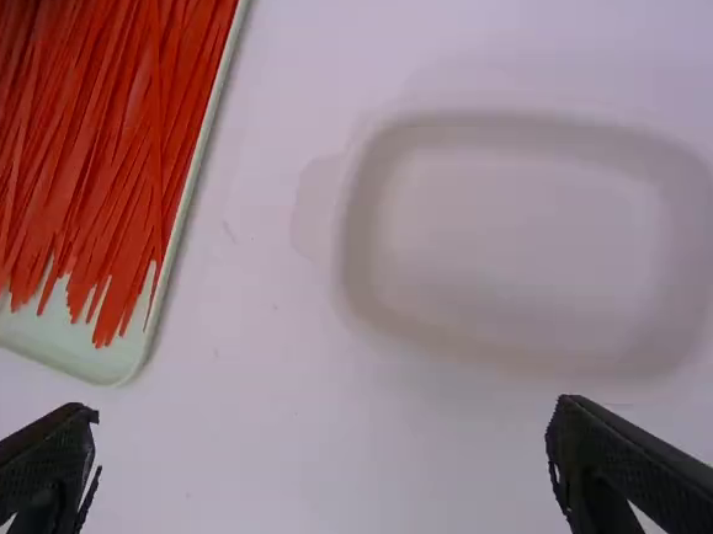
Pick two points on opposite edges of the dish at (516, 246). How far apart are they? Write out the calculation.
True span ≈ 14.4 cm
Edge pixels: (509, 362), (546, 115)
Apparent span = sqrt((546 - 509)^2 + (362 - 115)^2) = 250 px
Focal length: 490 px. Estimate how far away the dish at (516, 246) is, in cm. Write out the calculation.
Distance = focal length * true span / apparent span = 490 * 14.4 / 250 = 28.2 cm
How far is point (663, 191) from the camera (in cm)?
25.5
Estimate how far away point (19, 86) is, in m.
0.375
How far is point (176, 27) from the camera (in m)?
0.342
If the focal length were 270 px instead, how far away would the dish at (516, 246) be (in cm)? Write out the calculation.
Distance = focal length * true span / apparent span = 270 * 14.4 / 250 = 15.6 cm
